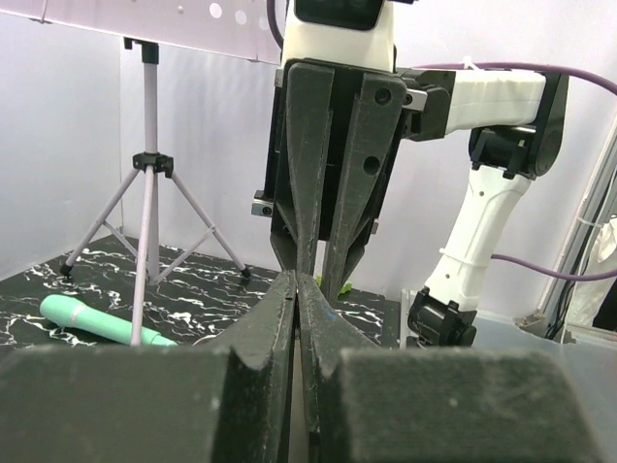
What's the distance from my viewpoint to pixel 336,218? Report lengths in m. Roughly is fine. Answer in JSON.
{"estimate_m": 0.18}
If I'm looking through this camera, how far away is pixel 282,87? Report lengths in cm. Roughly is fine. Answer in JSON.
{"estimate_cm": 18}
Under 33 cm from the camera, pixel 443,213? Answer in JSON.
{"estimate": false}
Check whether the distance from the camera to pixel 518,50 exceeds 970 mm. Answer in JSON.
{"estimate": false}
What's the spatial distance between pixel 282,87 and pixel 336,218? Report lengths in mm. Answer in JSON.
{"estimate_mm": 68}
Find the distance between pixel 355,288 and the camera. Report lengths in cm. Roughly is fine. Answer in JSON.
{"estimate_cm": 91}
